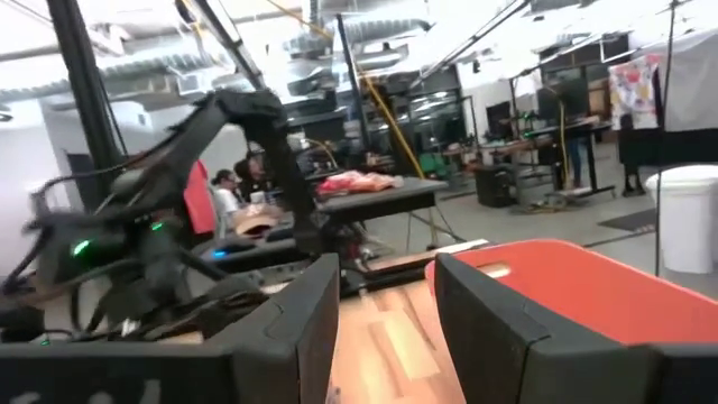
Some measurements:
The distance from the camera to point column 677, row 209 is 199.5 cm.
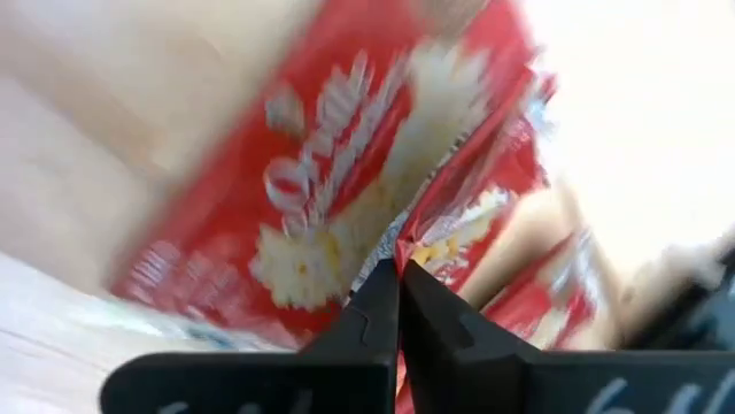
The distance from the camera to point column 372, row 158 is 13.8 cm.
